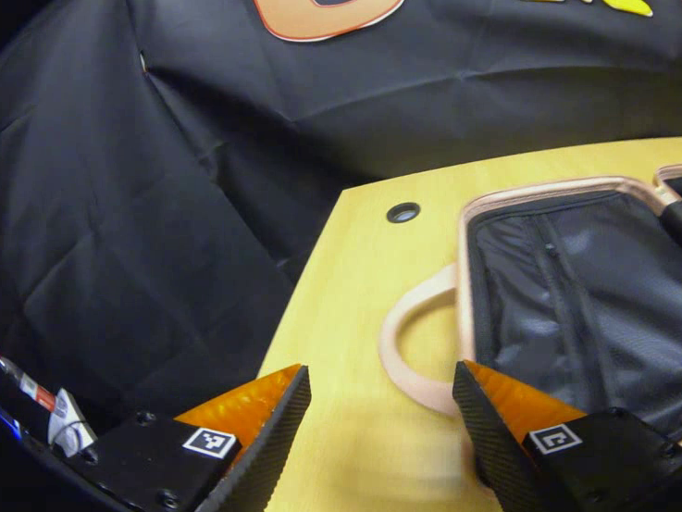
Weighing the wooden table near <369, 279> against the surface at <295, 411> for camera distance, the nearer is the surface at <295, 411>.
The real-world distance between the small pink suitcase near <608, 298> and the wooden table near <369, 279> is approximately 237 millimeters.
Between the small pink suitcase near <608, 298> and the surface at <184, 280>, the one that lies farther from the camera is the surface at <184, 280>.
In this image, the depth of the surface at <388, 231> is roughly 383 millimeters.
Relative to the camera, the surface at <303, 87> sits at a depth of 426 millimeters.
